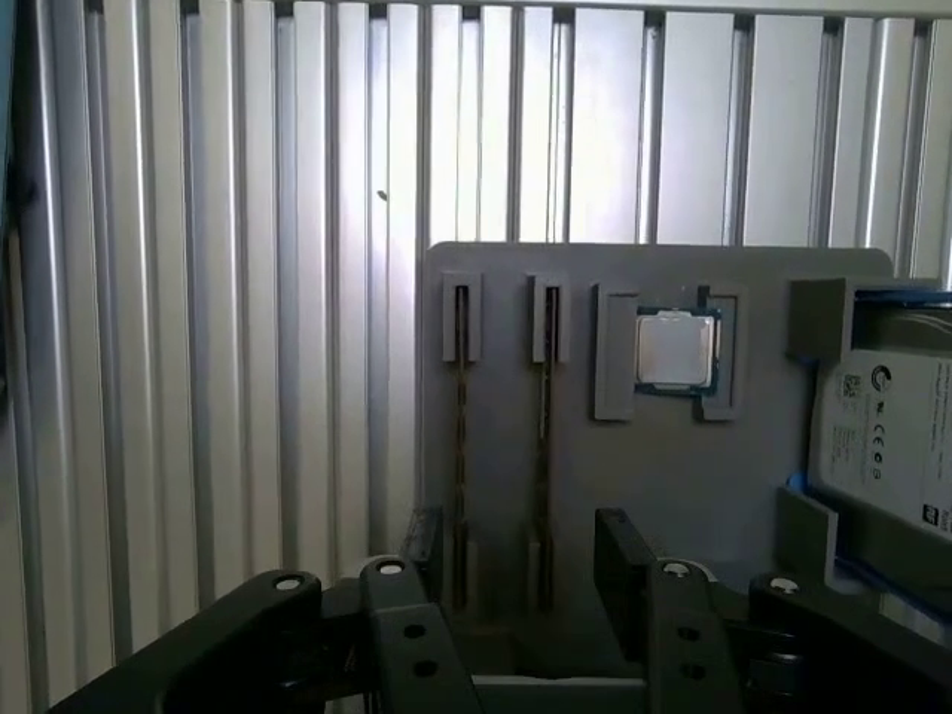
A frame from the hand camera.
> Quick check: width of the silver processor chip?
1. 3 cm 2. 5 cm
1
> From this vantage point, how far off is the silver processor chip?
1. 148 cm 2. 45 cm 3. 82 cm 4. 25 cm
4
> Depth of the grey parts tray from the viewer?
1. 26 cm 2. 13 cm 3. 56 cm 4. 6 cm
1
